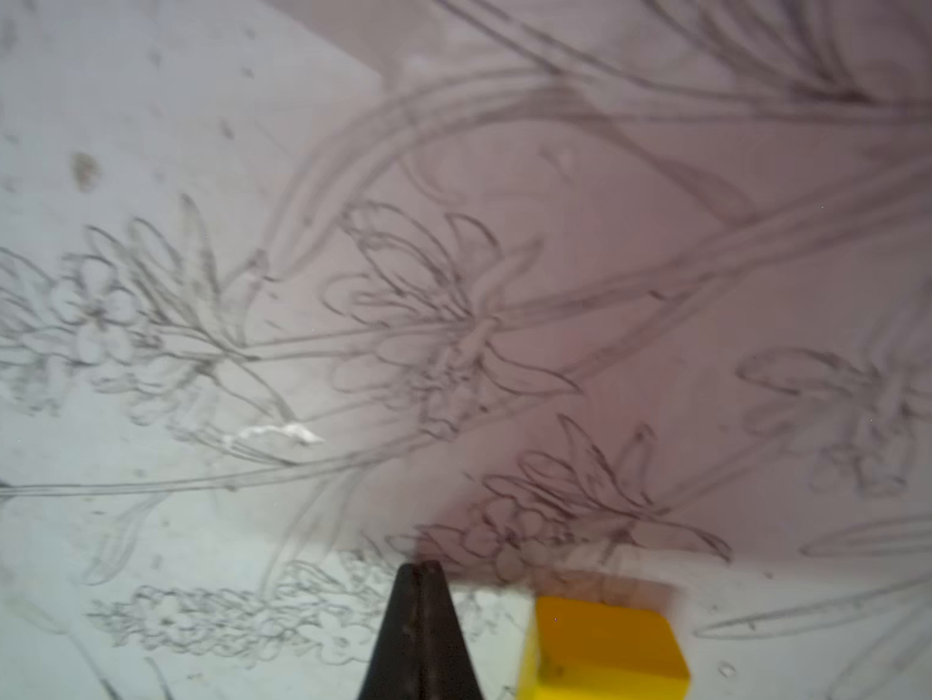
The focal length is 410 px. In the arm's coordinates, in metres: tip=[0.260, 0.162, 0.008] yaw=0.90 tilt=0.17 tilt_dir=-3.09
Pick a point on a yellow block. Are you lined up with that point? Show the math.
Yellow block: at (600, 657)
Going straight down, the gripper lands at: (424, 568)
Error right in the picture ≈ 0.039 m
Error up in the picture ≈ -0.007 m
Picture right, in the arm's axes = (cos(yaw), sin(yaw)) = (cos(0.90), sin(0.90)) = (0.622, 0.783)
Picture up, in the arm's axes = (-sin(yaw), cos(yaw)) = (-0.783, 0.622)
Move = error right · picture right + error up · picture up = 0.039 · (0.622, 0.783) + (-0.007) · (-0.783, 0.622) = (0.030, 0.026) m
Target = tip + move = (0.260, 0.162) + (0.030, 0.026) = (0.290, 0.188) m
Distance to move = √(0.030² + 0.026²) = 0.040 m
Lined up (within 0.02 m)? 0.040 ≥ 0.02, so no
